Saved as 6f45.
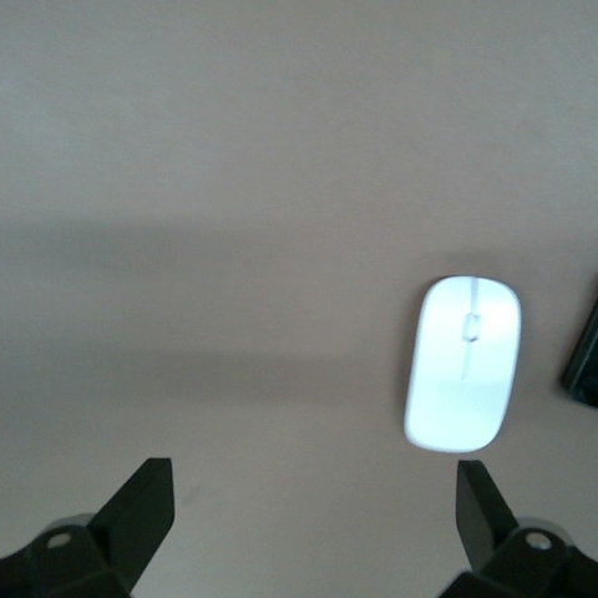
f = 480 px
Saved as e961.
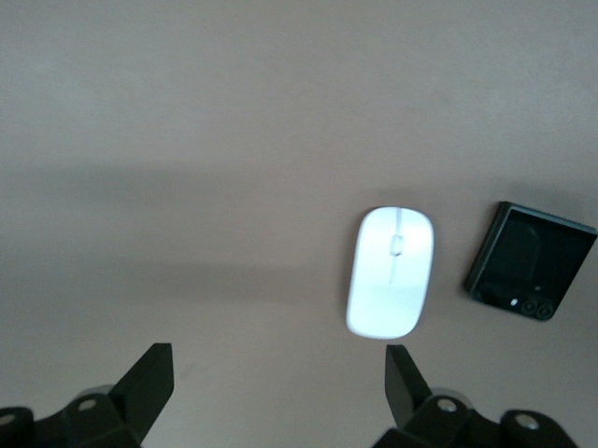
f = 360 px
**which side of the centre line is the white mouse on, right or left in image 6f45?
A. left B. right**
B

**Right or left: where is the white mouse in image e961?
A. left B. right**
B

